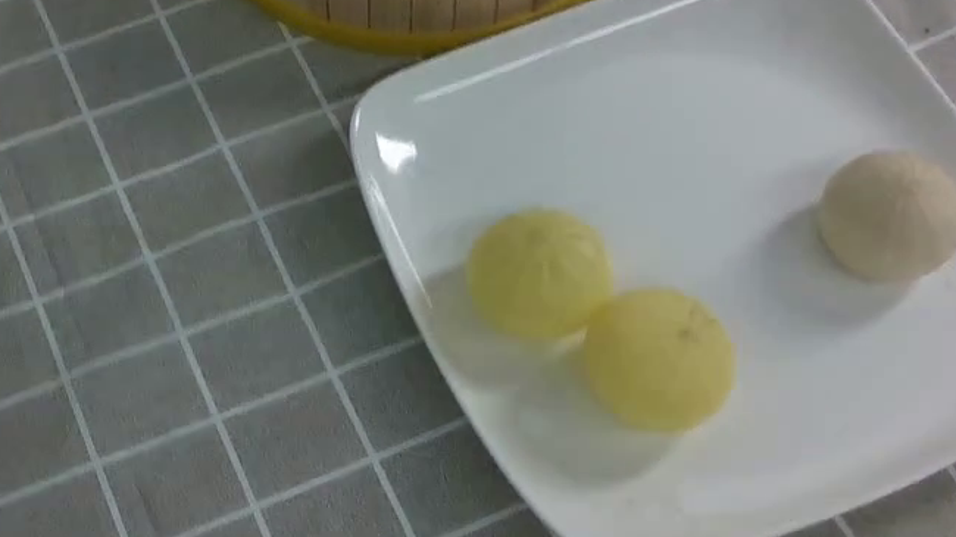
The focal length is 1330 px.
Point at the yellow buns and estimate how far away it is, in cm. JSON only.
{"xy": [537, 274], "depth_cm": 47.7}
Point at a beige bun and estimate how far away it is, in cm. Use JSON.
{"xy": [893, 215], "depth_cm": 48.4}
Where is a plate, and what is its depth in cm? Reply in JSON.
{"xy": [691, 80], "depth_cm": 55.7}
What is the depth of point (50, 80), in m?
0.575
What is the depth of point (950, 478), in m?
0.480
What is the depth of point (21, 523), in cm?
48.3
